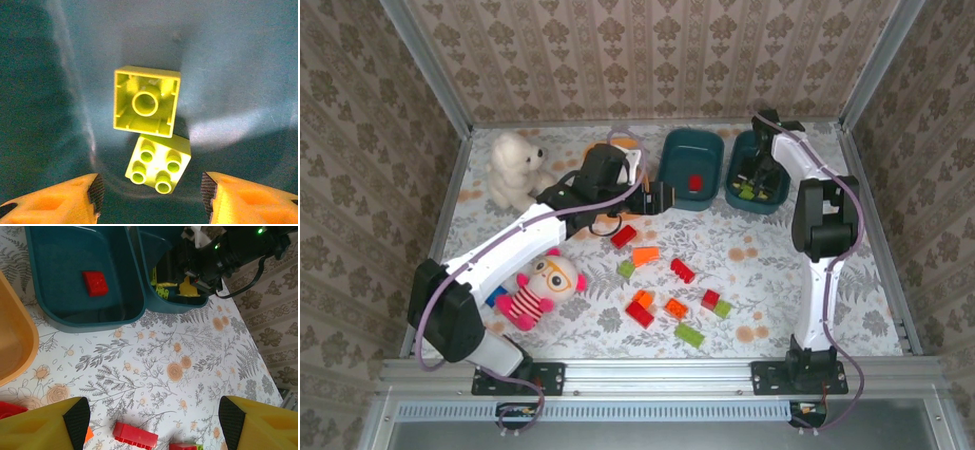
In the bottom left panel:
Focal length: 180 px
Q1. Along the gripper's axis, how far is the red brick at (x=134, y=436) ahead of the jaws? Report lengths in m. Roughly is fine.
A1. 0.11 m.

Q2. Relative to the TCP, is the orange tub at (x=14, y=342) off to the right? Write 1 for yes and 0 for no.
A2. 0

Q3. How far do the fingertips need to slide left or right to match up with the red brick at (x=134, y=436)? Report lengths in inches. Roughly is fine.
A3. Left 1 in.

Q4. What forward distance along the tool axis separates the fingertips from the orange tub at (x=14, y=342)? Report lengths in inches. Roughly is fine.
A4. 6 in.

